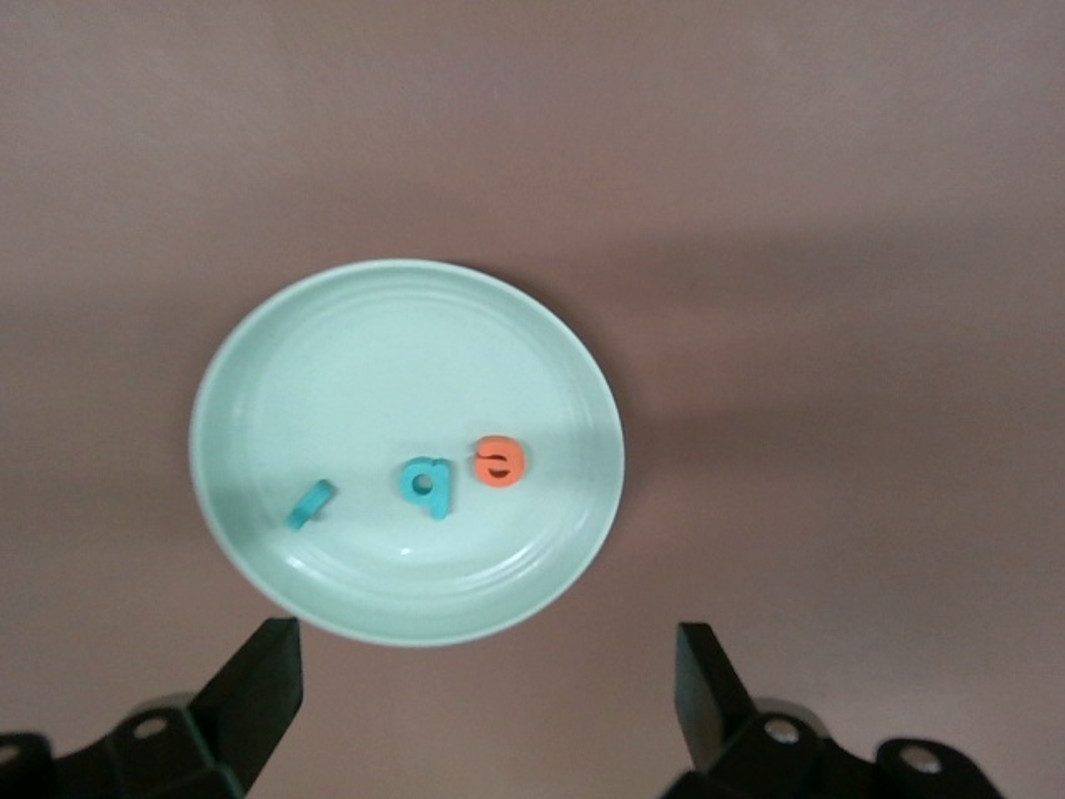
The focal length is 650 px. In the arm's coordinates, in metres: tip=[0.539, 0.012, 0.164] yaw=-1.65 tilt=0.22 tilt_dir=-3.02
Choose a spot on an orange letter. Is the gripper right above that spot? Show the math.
Orange letter: pixel (501, 458)
Spot straight below the gripper: (496, 417)
Error right in the picture ≈ 0.003 m
Error up in the picture ≈ -0.022 m
Picture right, in the arm's axes = (cos(yaw), sin(yaw)) = (cos(-1.65), sin(-1.65)) = (-0.079, -0.997)
Picture up, in the arm's axes = (-sin(yaw), cos(yaw)) = (0.997, -0.079)
Move = error right * picture right + error up * picture up = 0.003 * (-0.079, -0.997) + (-0.022) * (0.997, -0.079) = (-0.022, -0.001) m
New position = tip + move = (0.539, 0.012) + (-0.022, -0.001) = (0.517, 0.011) m
Length of the move = sqrt((-0.022)^2 + (-0.001)^2) = 0.022 m
Lined up (within 0.02 m)? 0.022 >= 0.02, so no
